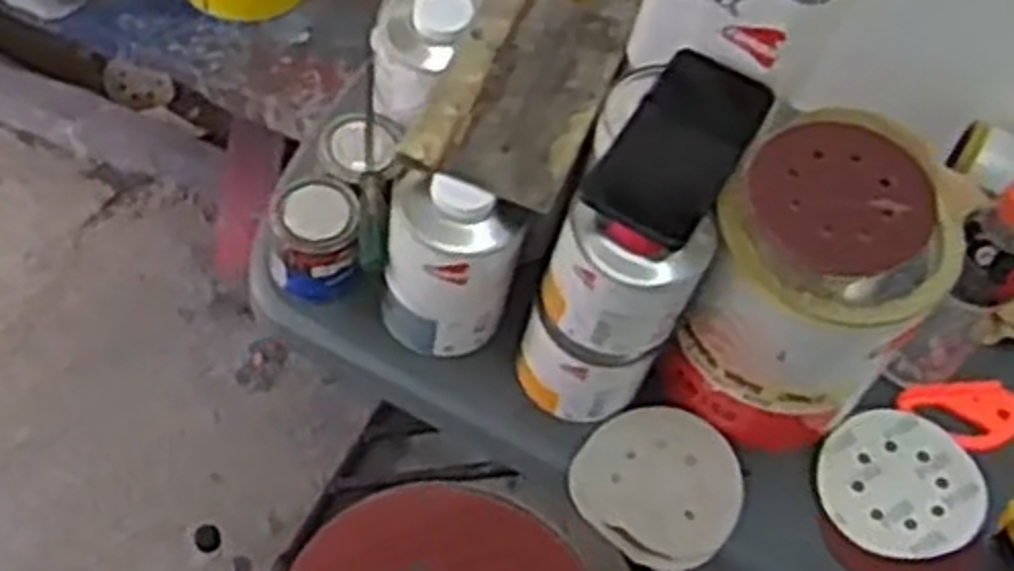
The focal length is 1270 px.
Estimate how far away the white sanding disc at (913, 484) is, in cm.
96.8
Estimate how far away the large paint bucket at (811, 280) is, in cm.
92.7
